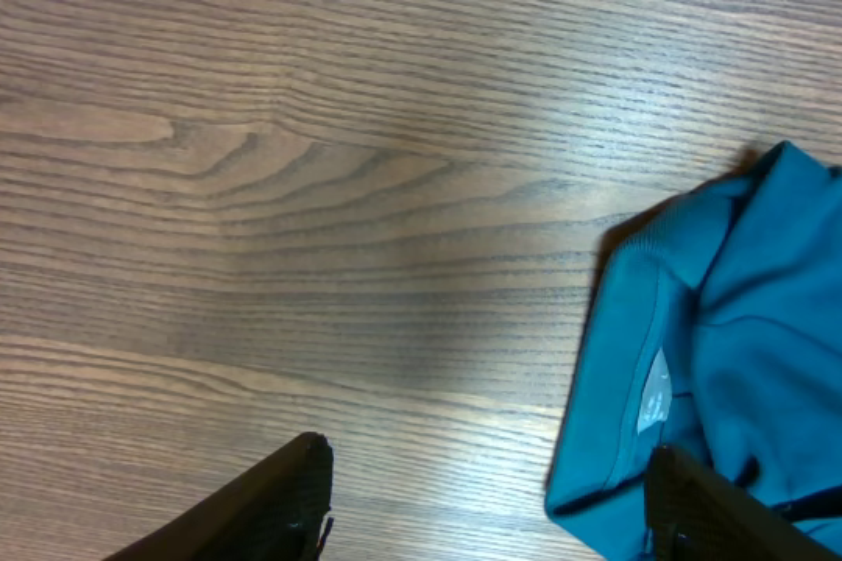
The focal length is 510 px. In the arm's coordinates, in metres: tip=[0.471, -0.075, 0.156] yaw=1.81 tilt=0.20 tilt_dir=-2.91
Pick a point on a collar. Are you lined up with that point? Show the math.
Collar: pixel (629, 352)
Going straight down, the gripper lands at: (491, 268)
Offset right in the picture ≈ 0.069 m
Offset up in the picture ≈ -0.039 m
Picture right, in the arm's axes = (cos(yaw), sin(yaw)) = (cos(1.81), sin(1.81)) = (-0.237, 0.972)
Picture up, in the arm's axes = (-sin(yaw), cos(yaw)) = (-0.972, -0.237)
Move = offset right × picture right + offset up × picture up = 0.069 × (-0.237, 0.972) + (-0.039) × (-0.972, -0.237) = (0.022, 0.076) m
Goal = tip + move = (0.471, -0.075) + (0.022, 0.076) = (0.493, 0.001) m
Length of the move = √(0.022² + 0.076²) = 0.079 m
Lined up (within 0.02 m)? 0.079 ≥ 0.02, so no
